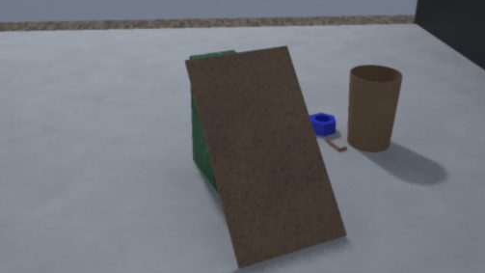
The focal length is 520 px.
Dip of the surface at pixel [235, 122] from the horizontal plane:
50°
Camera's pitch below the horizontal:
27°
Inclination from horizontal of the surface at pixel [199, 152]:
90°
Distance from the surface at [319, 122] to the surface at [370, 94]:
10.8 centimeters
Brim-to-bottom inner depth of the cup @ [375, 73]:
10.7 centimeters
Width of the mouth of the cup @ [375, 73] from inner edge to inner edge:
7.0 centimeters
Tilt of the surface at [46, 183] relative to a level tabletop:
0°
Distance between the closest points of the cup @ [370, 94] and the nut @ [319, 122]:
2.0 centimeters
